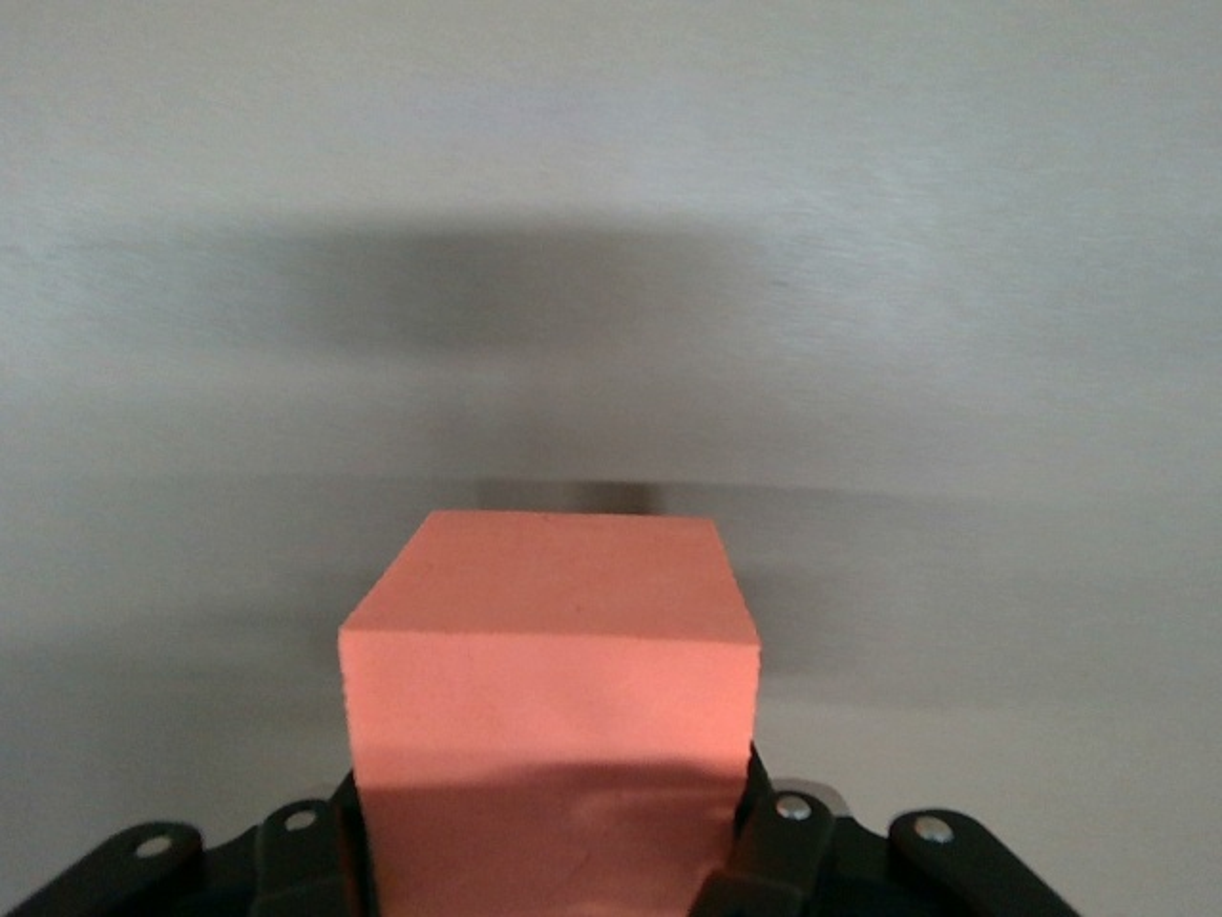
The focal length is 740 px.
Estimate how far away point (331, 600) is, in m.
0.21
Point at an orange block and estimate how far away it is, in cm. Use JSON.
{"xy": [554, 669], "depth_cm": 10.6}
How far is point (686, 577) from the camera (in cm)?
12.9
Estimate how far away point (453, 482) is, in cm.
19.7
